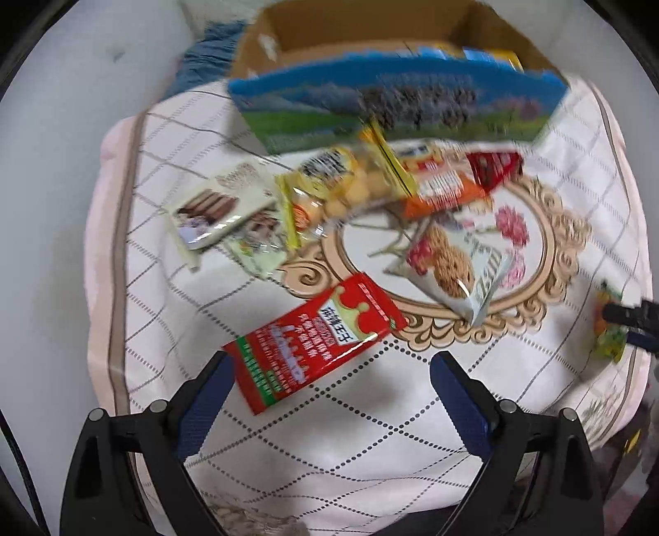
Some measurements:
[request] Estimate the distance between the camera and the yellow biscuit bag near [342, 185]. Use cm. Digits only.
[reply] 20.4
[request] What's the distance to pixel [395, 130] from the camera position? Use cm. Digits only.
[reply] 22.1
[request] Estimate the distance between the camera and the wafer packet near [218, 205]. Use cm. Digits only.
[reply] 20.9
